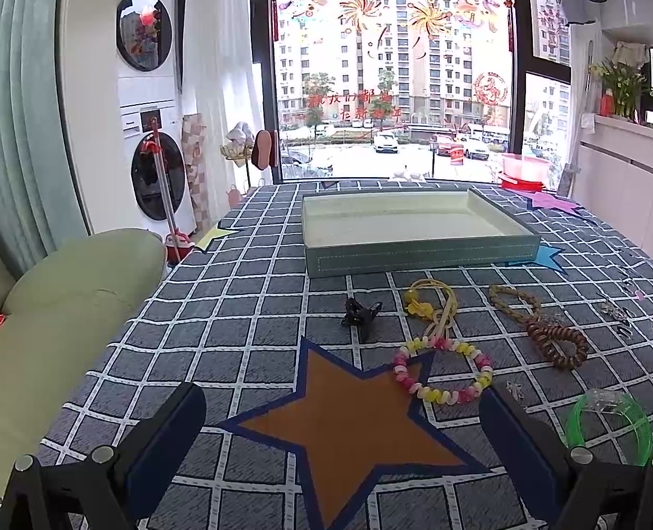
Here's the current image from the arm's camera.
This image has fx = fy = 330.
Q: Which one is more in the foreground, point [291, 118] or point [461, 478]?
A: point [461, 478]
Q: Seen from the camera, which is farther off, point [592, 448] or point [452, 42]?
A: point [452, 42]
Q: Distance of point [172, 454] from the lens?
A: approx. 7.4 centimeters
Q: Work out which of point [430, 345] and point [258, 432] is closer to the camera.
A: point [258, 432]
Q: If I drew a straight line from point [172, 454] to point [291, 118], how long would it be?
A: approx. 235.6 centimeters
